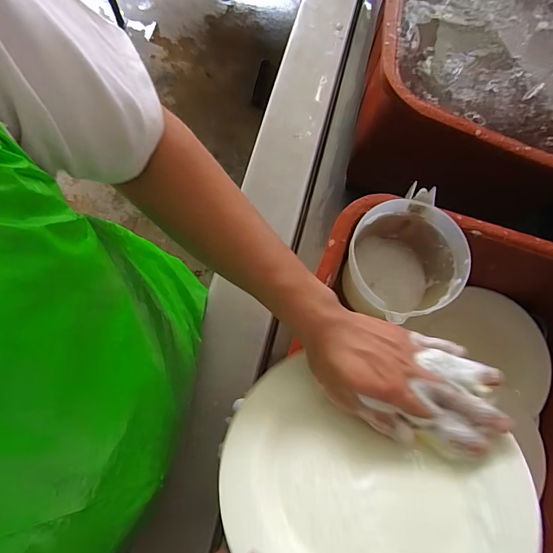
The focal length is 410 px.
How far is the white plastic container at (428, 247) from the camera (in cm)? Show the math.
Endpoints: (400, 198), (400, 325)
Real span ≈ 17.4 cm
Span in the image = 325 − 198 = 127 px
Distance from the camera = focal length × real span / span in the image = 410 × 17.4 / 127 = 56.2 cm
